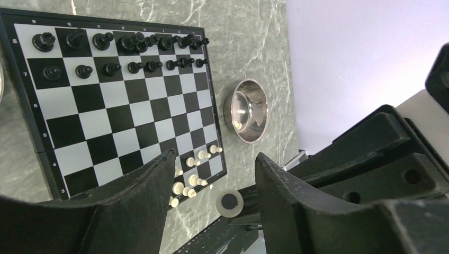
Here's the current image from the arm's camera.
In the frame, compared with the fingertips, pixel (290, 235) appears lower.
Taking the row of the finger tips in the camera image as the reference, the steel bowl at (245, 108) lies above it.
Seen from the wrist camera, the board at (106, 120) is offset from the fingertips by 14 centimetres left.
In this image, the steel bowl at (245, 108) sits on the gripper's right.
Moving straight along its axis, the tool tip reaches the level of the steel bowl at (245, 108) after 29 centimetres.
